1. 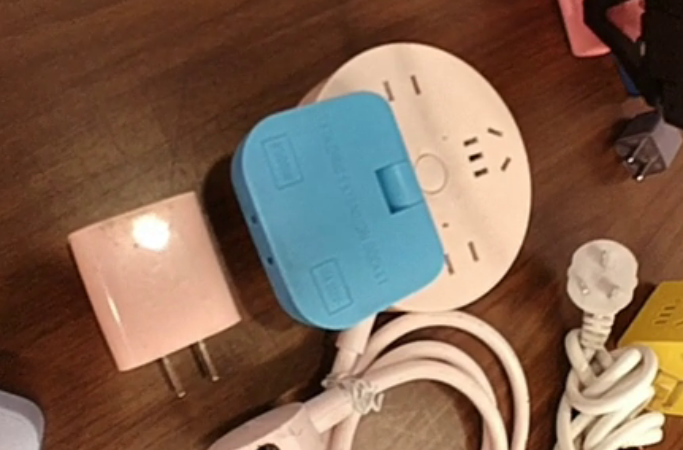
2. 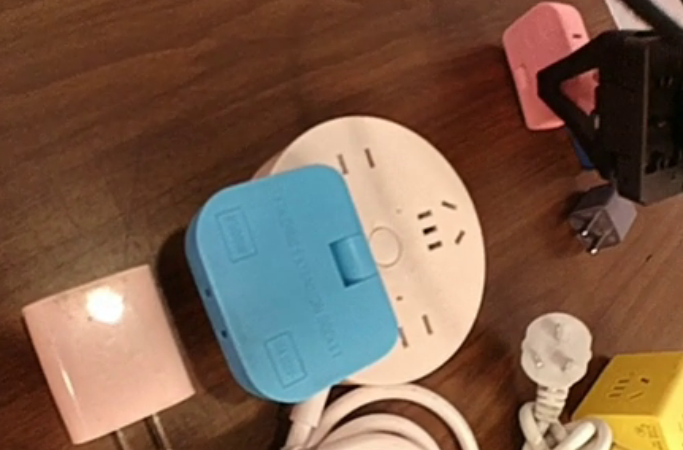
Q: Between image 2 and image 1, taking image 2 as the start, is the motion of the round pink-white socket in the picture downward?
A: no
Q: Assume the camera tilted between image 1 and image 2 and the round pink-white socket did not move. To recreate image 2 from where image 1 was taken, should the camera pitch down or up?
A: up
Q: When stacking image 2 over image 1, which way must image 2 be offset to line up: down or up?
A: up
